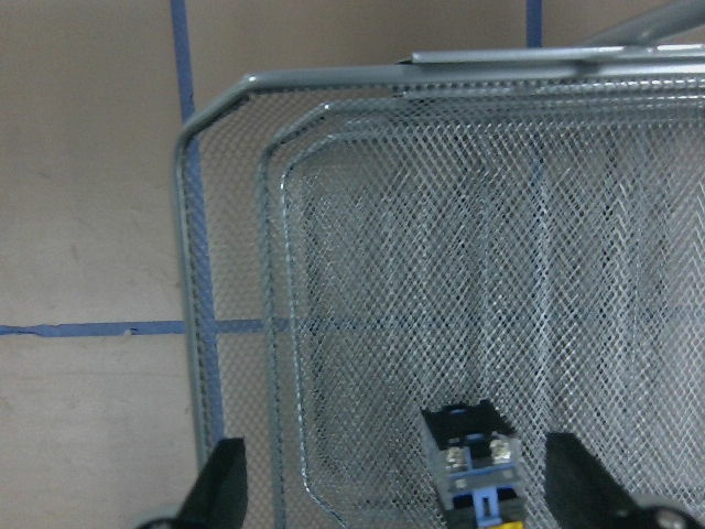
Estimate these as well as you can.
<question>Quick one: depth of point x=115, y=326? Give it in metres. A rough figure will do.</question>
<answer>Roughly 0.38 metres.</answer>
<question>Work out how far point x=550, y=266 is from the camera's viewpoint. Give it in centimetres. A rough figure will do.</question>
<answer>Roughly 34 centimetres.</answer>
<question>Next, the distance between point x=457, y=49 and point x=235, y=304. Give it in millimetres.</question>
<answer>Roughly 231 millimetres.</answer>
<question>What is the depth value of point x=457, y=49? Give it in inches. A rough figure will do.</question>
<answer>Roughly 13 inches.</answer>
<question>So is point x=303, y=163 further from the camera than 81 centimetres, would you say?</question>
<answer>No.</answer>
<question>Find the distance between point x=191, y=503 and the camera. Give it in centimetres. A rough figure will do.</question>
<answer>Roughly 11 centimetres.</answer>
